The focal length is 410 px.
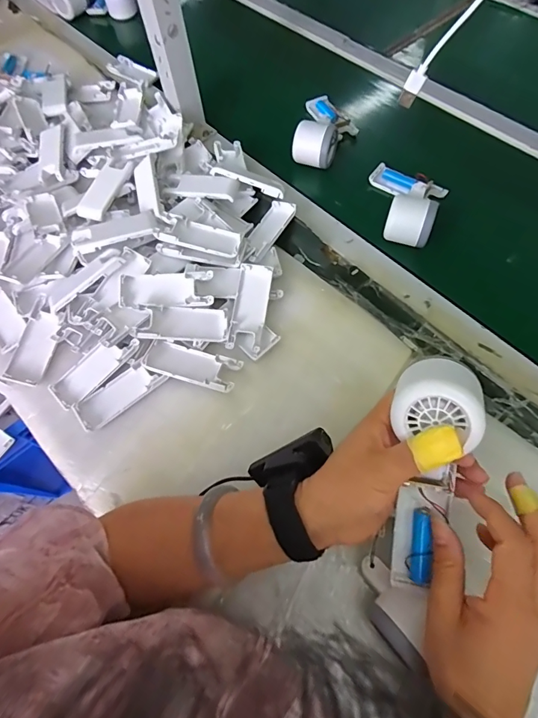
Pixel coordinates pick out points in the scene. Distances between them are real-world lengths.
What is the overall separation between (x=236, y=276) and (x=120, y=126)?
1.050 feet

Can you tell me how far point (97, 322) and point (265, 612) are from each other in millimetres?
332

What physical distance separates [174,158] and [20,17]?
0.632 m

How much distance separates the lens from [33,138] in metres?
0.609

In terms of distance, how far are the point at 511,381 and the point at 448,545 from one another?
0.234 meters

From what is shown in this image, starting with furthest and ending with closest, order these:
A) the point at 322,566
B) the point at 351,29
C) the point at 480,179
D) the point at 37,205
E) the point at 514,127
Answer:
the point at 351,29 > the point at 480,179 > the point at 514,127 > the point at 37,205 > the point at 322,566

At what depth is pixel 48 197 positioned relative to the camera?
558 mm

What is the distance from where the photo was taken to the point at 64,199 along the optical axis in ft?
1.843

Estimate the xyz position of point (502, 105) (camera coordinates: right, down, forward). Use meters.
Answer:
(0.441, -0.478, 0.747)

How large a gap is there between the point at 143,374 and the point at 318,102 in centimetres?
52.9

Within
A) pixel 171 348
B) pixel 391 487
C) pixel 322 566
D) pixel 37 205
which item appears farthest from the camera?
pixel 37 205

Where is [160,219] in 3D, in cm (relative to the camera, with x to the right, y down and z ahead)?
(-13.5, -17.5, 51.1)

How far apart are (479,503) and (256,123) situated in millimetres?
677

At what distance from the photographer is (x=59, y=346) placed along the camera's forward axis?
18.98 inches

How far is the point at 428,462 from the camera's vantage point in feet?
0.868

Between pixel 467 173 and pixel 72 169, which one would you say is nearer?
pixel 72 169

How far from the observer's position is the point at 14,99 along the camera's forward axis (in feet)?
2.090

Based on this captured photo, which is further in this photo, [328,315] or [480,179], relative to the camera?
[480,179]

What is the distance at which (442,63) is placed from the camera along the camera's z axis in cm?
74.6

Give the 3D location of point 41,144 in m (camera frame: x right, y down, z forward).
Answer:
(-0.340, -0.321, 0.603)

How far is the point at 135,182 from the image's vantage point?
551mm

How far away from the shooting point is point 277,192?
55.3 centimetres

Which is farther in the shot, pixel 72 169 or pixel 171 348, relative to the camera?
pixel 72 169
